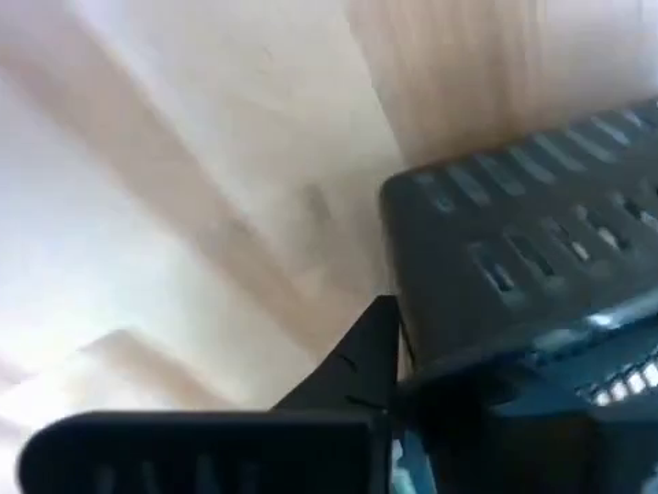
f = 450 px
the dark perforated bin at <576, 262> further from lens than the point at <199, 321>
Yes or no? no
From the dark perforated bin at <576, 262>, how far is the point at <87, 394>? 14.1 centimetres
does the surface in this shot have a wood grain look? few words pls Yes, it does.
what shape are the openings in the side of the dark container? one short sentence They are narrow elongated slots.
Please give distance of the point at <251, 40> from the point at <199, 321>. 8.1 centimetres
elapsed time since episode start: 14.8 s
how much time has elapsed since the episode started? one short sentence 14.8 s have elapsed since the episode started.
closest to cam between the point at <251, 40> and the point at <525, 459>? the point at <525, 459>
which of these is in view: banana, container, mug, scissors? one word Container
